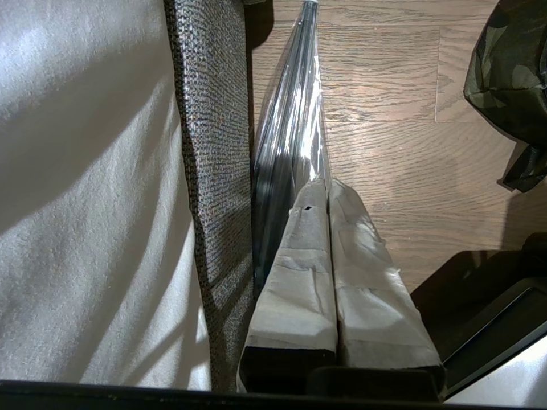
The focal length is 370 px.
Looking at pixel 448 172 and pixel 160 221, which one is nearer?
pixel 160 221

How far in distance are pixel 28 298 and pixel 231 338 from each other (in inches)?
9.67

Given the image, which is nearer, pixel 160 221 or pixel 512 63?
pixel 160 221

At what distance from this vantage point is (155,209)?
0.613ft

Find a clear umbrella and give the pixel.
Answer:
(290, 125)

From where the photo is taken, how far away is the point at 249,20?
0.543 meters

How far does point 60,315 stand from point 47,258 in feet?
0.063

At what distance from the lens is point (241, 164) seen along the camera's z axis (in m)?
0.396

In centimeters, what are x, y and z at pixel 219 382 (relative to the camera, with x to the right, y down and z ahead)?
(-4.4, 14.3, 29.5)

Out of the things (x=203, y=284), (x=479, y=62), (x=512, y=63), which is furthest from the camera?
(x=479, y=62)

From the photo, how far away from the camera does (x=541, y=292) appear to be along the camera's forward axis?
34.6cm

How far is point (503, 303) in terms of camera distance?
14.91 inches

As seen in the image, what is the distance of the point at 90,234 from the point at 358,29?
51.3cm

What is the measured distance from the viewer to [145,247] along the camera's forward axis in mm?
174

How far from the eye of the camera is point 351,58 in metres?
0.540

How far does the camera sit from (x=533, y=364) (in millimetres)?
317

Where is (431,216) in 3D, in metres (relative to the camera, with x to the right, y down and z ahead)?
(0.248, 0.018, 0.568)

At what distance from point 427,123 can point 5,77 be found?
1.785ft
